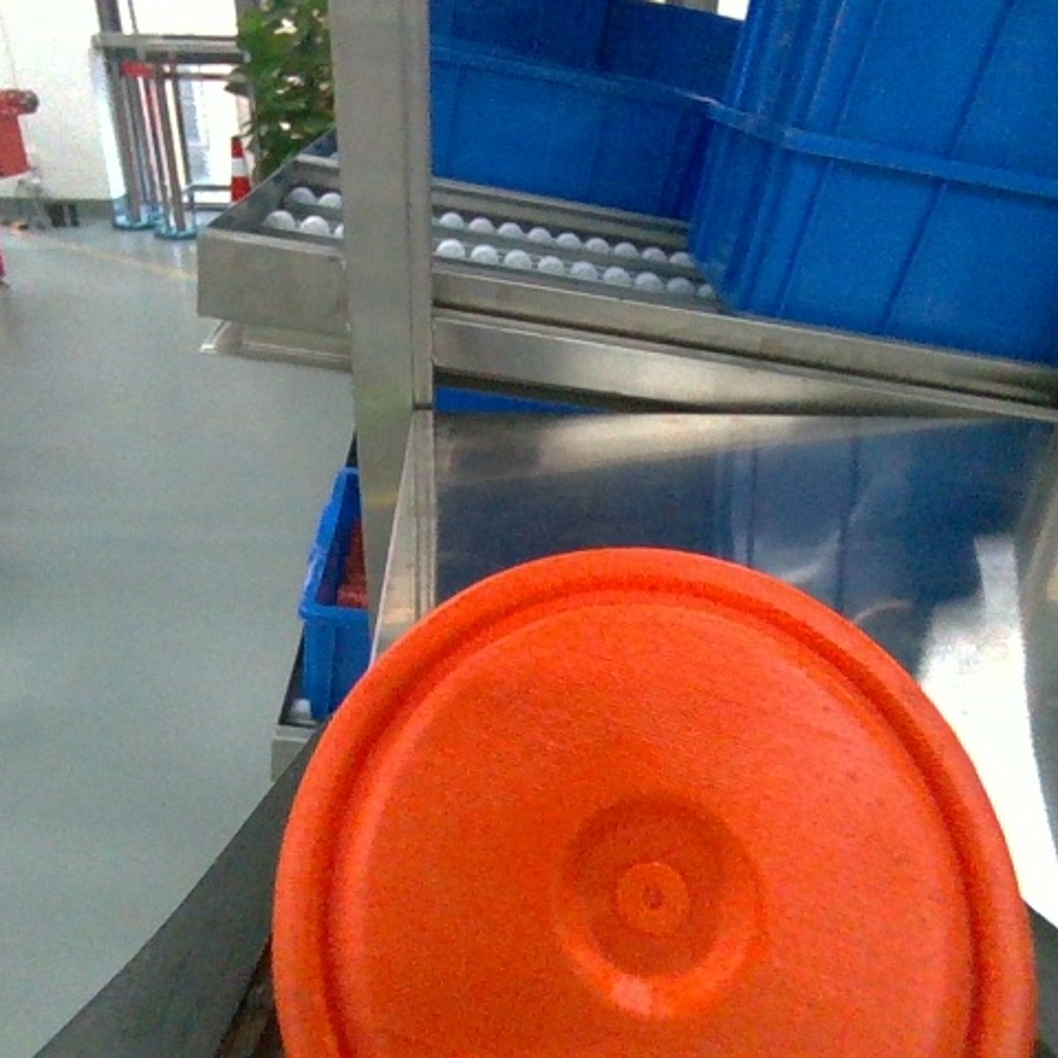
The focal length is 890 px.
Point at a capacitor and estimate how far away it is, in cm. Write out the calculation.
Pixel: (655, 840)
Edge pixels: (296, 803), (988, 803)
Size in pixels = 988 − 296 = 692 px
Physical size ≈ 5.0 cm
Distance = focal length × physical size ÷ size in pixels = 890 × 5.0 ÷ 692 = 6.4 cm
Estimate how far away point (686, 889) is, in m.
0.063
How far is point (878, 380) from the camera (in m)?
0.779
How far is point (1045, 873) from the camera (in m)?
0.341
